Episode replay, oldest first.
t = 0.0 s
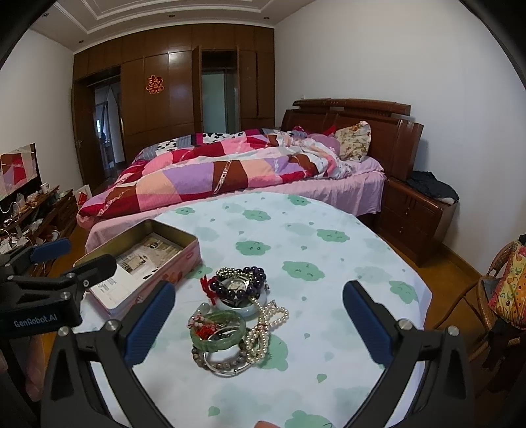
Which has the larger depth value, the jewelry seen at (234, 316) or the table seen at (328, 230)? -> table
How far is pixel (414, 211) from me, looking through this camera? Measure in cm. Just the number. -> 104.3
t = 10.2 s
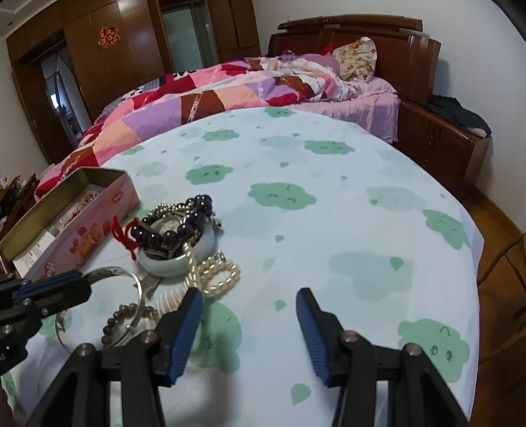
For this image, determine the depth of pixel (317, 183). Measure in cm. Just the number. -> 24.4
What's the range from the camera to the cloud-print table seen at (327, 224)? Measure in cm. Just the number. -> 19.8
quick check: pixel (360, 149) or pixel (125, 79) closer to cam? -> pixel (360, 149)
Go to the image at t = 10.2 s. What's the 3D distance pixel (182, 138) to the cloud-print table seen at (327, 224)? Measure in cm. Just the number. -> 32.3
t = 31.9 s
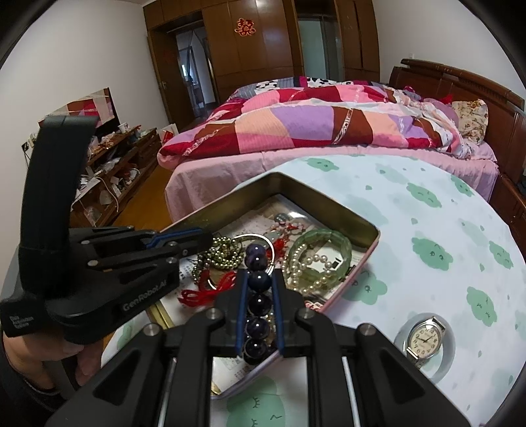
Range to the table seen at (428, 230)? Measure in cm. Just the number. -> 19.7
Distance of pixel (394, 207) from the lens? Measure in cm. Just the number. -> 23.7
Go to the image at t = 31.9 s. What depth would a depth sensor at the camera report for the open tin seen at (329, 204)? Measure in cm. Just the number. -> 20.4
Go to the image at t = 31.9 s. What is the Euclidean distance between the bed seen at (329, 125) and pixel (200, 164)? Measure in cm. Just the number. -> 53.5
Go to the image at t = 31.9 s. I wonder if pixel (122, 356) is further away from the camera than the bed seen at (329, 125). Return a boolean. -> False
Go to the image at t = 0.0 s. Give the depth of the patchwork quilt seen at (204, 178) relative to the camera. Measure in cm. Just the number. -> 94.8
